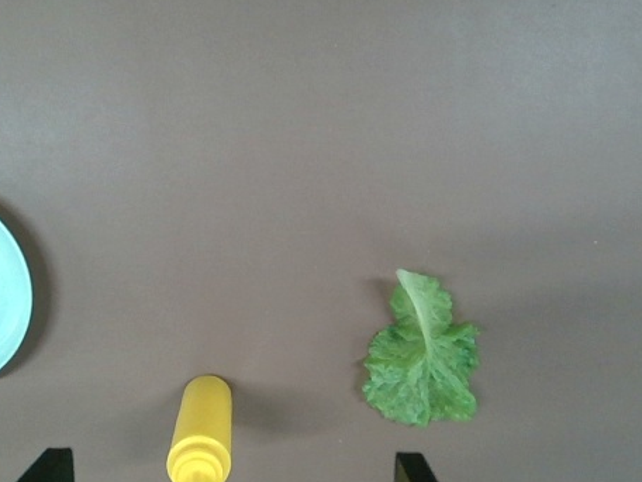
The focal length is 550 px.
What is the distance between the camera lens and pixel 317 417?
1.780 ft

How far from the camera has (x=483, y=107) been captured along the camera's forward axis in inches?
20.18

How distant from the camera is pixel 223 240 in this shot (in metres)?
0.51

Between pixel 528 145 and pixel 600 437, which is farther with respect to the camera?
pixel 600 437

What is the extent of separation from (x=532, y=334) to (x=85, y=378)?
1.456 ft

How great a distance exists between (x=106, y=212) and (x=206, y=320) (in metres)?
0.14

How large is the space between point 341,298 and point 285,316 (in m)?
0.06

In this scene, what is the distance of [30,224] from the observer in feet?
1.60

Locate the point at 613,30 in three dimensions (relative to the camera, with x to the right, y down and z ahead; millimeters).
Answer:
(259, -187, 515)

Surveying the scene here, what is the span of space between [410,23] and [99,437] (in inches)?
19.44

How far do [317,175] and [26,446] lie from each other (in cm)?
39.8

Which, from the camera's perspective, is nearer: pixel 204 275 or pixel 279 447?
pixel 204 275

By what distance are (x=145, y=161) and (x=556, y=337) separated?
43.1 cm

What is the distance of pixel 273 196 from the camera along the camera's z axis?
19.88 inches

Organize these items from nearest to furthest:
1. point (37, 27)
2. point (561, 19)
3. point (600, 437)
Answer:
point (37, 27) < point (561, 19) < point (600, 437)

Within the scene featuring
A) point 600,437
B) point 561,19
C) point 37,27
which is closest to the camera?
point 37,27

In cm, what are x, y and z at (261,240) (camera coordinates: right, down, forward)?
(-5.7, 0.0, 51.0)

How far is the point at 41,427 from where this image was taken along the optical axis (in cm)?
51.7

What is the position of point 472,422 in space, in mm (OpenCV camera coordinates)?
(153, 184, 559)

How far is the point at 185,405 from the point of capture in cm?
46.9

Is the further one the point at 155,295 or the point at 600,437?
the point at 600,437

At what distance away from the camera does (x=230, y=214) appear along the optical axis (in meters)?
0.50

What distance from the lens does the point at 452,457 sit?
1.847 ft
